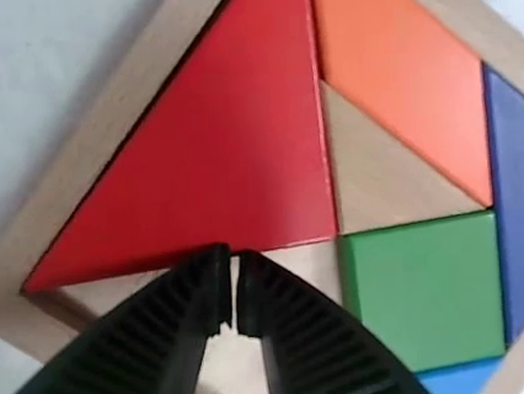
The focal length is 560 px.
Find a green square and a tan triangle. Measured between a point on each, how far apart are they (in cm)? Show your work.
Green square: at (422, 281), depth ≈ 12.7 cm
Tan triangle: at (386, 186), depth ≈ 12.4 cm
Offset across the image ≈ 2.3 cm
Depth offset = 12.7 - 12.4 = 0.3 cm
Straight-line distance = sqrt(offset across the image^2 + depth offset^2) = sqrt(2.3^2 + 0.3^2) = 2.3 cm
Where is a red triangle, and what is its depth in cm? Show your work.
Location: (223, 164)
Edge pixels: (157, 101), (335, 230)
Apparent size = sqrt((335 - 157)^2 + (230 - 101)^2) = 220 px
Actual size ≈ 4.8 cm
Depth = focal length * actual size / apparent size = 560 * 4.8 / 220 = 12.2 cm
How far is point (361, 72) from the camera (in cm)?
12.0
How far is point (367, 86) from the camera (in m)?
0.120
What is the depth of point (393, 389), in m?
0.084
